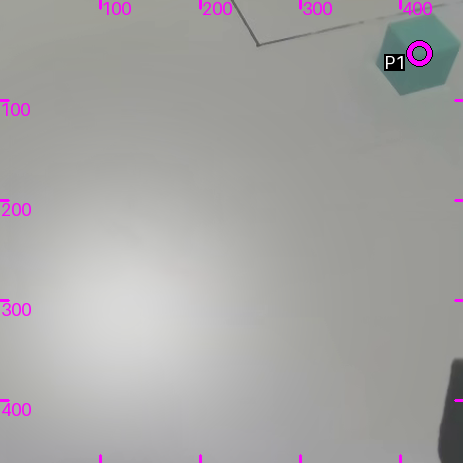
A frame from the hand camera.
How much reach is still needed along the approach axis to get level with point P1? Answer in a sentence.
Moving straight along its axis, the tool tip reaches the level of point P1 after 257 mm.
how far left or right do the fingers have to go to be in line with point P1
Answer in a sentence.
The off-center distance of point P1 from the gripper centerline is 144 mm to the right.
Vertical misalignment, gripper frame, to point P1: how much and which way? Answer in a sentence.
In the end effector frame, the vertical misalignment between the approach axis and point P1 is 38 mm up.
